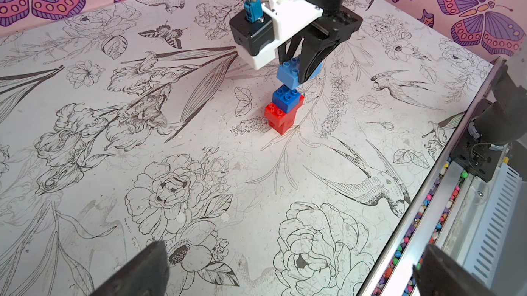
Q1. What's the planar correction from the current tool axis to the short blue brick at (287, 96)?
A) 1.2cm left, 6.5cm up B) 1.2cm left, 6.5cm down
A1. B

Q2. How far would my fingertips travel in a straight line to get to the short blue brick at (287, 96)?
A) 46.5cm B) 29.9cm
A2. B

